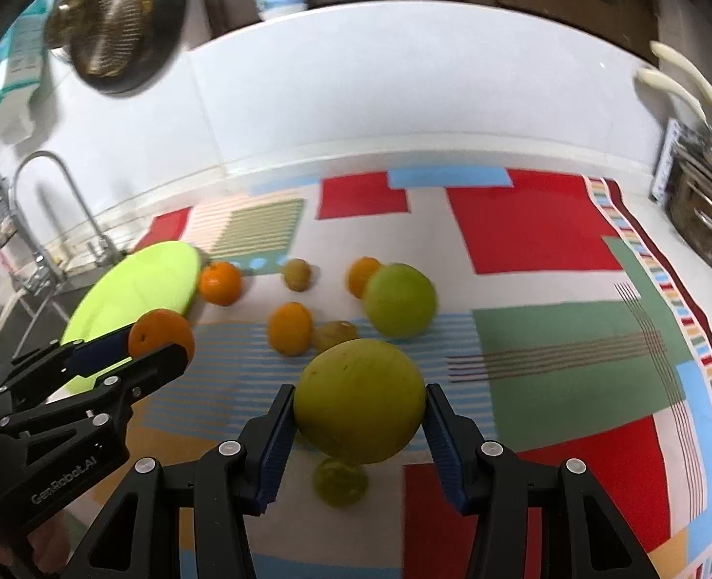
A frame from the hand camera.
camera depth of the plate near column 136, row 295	28.5 centimetres
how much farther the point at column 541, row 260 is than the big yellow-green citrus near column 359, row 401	15.0 centimetres
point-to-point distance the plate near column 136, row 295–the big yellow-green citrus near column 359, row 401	32.5 centimetres
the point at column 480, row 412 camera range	15.8 centimetres
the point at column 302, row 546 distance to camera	11.5 centimetres
